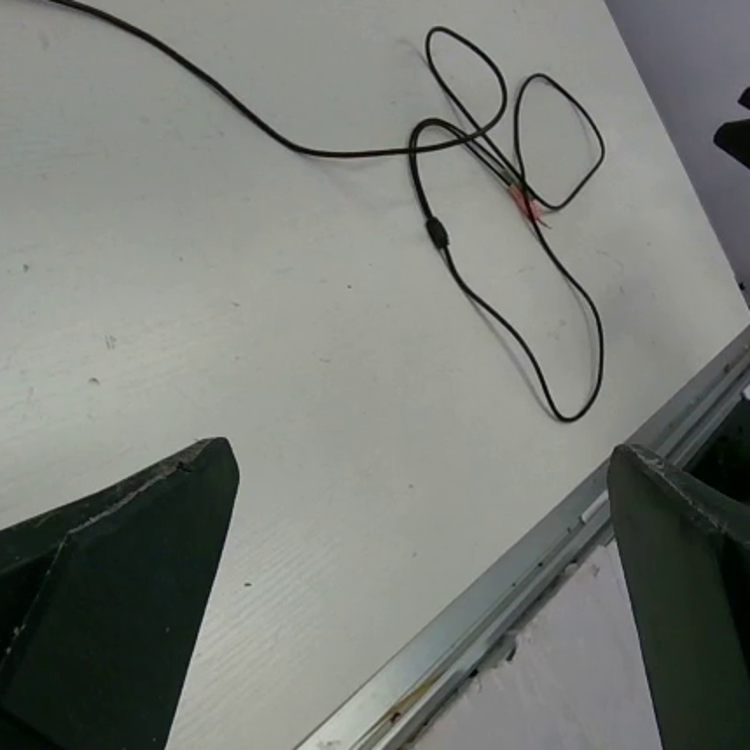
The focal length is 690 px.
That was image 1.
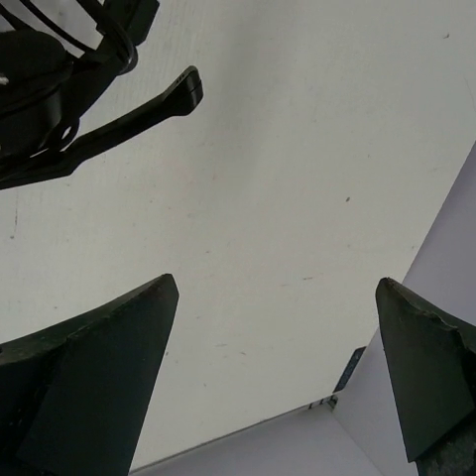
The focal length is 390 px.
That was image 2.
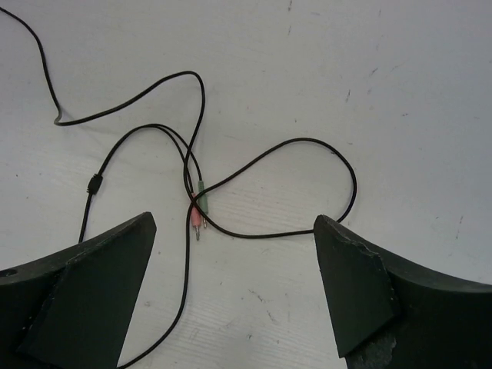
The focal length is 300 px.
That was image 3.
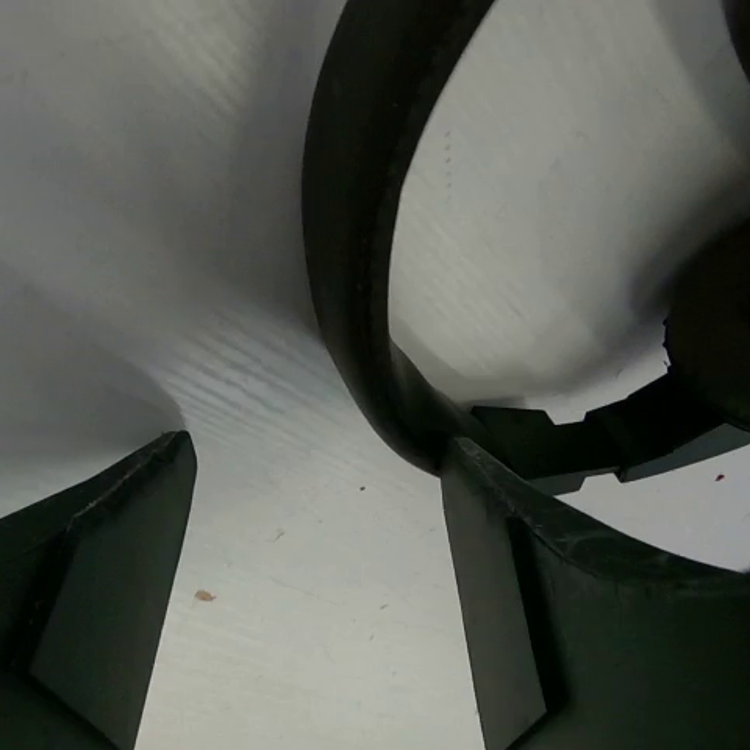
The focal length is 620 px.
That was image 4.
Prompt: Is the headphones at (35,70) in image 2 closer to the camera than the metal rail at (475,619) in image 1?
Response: Yes.

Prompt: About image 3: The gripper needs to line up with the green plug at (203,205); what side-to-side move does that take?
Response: Left by 3.6 cm.

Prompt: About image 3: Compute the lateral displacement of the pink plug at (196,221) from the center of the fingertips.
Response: Left by 4.2 cm.

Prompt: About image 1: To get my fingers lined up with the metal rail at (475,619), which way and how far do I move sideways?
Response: Right by 2.3 cm.

